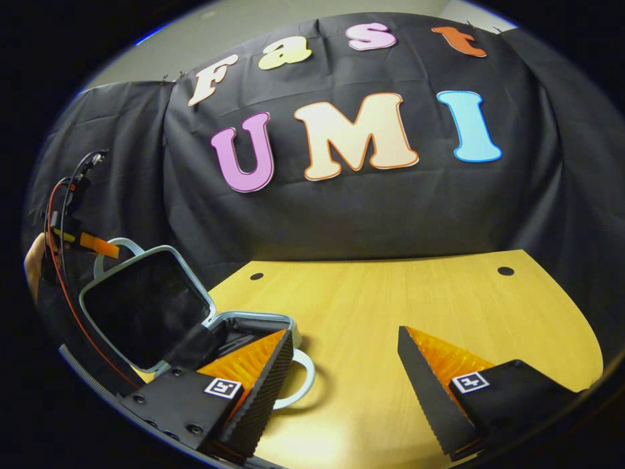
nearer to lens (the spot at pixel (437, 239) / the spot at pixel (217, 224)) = The spot at pixel (437, 239).
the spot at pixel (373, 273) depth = 647 mm.
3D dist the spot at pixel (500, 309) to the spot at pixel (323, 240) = 620 mm.
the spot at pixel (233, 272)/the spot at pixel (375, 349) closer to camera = The spot at pixel (375, 349).
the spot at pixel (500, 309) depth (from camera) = 320 mm.
